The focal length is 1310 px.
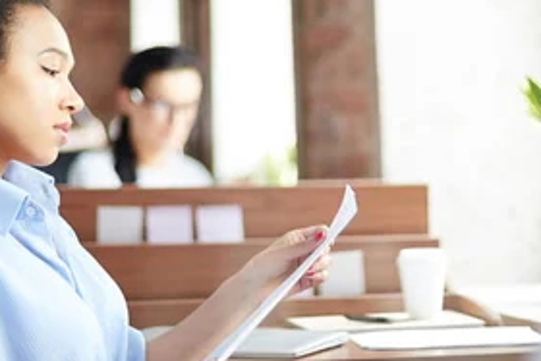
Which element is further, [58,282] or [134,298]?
[134,298]

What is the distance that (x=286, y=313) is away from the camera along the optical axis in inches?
92.6

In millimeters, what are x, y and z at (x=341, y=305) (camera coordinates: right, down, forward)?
(130, 232, 2424)

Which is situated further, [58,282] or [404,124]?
[404,124]

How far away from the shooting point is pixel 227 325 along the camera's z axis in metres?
1.61

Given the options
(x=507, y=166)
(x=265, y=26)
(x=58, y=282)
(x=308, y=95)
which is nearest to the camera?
(x=58, y=282)

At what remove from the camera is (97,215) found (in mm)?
2612

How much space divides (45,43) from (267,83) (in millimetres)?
3903

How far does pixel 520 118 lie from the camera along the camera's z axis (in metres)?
3.14

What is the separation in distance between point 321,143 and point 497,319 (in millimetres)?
1626

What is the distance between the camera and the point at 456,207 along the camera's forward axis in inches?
123

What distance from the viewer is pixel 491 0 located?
3123 millimetres

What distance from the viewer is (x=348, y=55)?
3423 mm

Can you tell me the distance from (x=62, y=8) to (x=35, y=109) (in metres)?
5.54

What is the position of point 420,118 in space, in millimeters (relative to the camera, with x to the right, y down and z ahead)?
(361, -149, 3154)

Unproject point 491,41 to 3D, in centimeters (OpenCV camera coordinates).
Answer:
(53, -33, 313)

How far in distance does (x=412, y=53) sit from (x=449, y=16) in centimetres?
12

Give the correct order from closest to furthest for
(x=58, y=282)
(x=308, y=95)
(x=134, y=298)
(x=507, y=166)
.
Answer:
(x=58, y=282), (x=134, y=298), (x=507, y=166), (x=308, y=95)

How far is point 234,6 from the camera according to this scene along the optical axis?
17.4ft

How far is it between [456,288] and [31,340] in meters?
1.74

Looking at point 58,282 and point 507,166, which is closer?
point 58,282

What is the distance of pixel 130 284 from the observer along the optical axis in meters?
2.46

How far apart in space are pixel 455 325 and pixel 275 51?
3.40m
